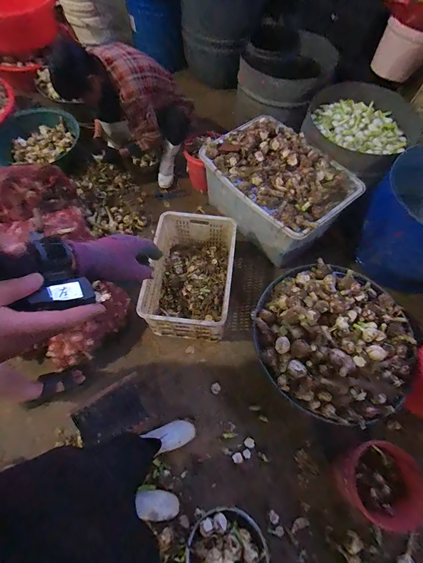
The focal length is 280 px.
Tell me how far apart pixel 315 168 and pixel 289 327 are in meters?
0.787

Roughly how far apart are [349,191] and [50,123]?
194.8 centimetres

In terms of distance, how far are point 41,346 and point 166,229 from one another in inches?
31.15

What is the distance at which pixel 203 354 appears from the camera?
1.362 metres

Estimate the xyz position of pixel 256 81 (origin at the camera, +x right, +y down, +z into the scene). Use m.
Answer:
(0.257, -1.156, 1.602)

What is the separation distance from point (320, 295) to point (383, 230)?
628 mm

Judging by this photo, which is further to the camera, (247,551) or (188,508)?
(188,508)

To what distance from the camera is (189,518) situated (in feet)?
3.389

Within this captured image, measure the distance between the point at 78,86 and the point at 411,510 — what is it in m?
2.149

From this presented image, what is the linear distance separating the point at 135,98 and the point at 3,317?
4.860 feet

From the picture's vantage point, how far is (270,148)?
137.1 cm

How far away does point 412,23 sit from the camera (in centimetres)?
151.3

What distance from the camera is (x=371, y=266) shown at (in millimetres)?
1550

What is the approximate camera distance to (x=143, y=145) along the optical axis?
1519mm

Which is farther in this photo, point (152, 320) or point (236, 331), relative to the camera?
point (236, 331)

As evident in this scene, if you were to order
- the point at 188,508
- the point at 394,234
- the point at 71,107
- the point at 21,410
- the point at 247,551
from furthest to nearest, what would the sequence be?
the point at 71,107
the point at 394,234
the point at 21,410
the point at 188,508
the point at 247,551

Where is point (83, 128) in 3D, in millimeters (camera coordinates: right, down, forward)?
(-835, -995, 1805)

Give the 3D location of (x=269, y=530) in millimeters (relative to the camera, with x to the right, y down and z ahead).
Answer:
(220, 952, 1057)

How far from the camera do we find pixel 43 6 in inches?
74.88

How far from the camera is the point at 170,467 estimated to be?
1105 mm

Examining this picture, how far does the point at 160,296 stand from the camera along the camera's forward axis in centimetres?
141.5

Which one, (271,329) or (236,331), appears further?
(236,331)

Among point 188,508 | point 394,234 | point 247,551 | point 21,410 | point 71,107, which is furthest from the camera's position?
point 71,107
